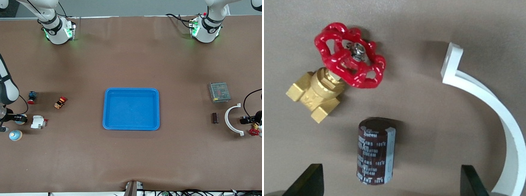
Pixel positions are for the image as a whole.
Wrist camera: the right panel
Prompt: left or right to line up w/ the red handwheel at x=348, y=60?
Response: left

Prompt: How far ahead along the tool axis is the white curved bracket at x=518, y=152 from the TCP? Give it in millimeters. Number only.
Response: 9

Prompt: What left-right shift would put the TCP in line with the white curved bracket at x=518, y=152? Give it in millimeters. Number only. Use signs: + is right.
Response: +94

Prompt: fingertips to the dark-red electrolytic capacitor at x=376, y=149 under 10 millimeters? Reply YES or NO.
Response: NO.

